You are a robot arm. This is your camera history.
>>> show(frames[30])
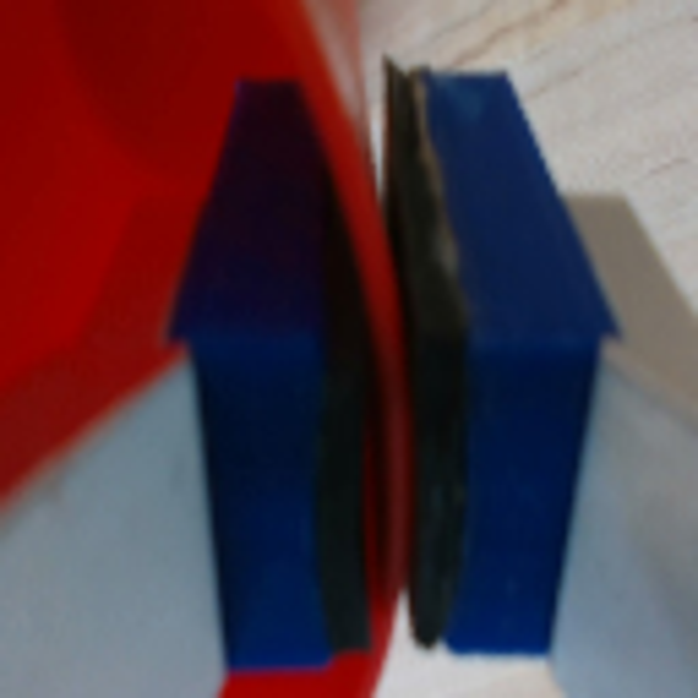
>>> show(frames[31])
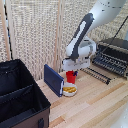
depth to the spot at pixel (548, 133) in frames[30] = 23.7 centimetres
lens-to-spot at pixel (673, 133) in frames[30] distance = 23.7 centimetres
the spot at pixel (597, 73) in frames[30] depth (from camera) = 22.9 centimetres
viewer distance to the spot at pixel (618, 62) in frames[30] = 22.8 centimetres
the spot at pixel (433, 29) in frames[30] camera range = 22.4 centimetres
